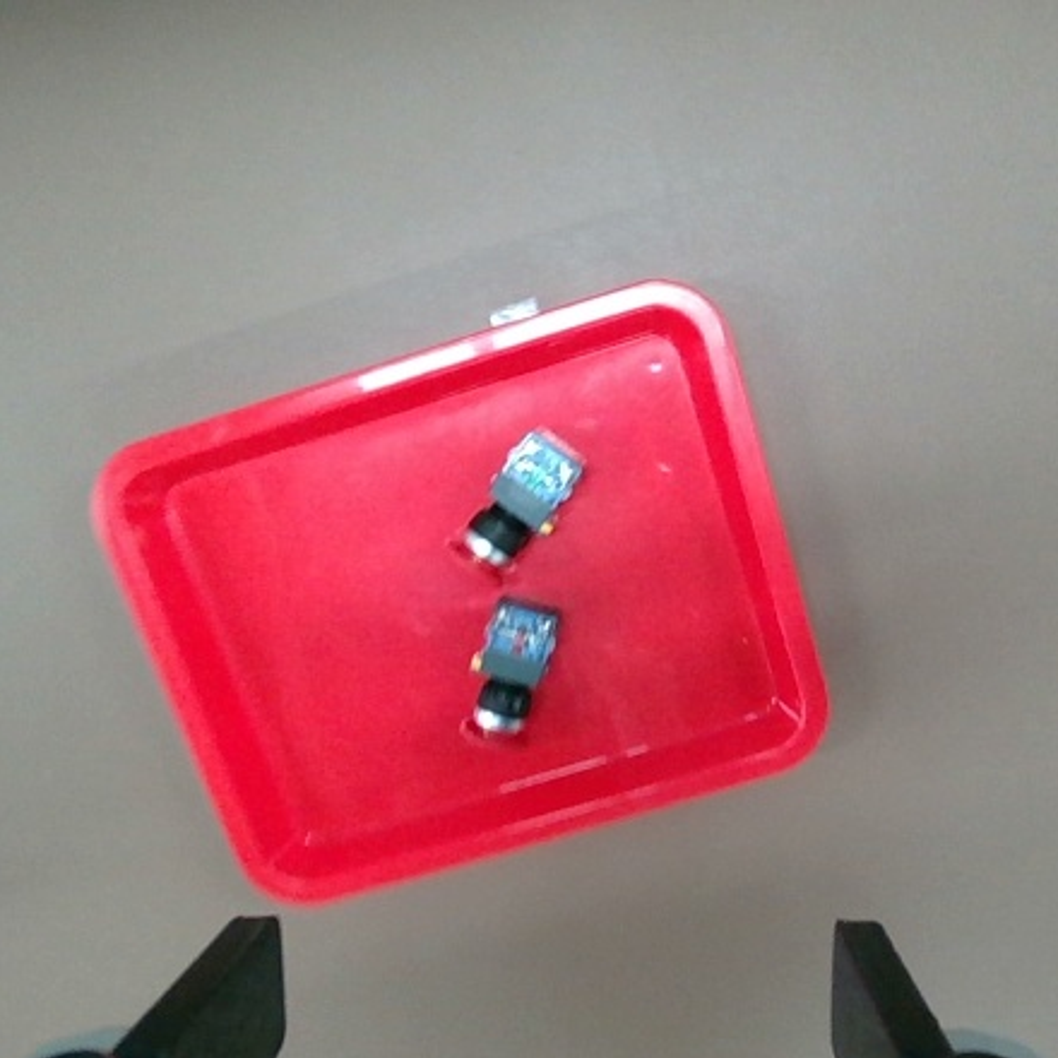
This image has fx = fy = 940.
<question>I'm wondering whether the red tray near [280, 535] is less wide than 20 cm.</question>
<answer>No</answer>
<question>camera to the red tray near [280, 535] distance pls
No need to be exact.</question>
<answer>The red tray near [280, 535] sits about 20 in away.</answer>
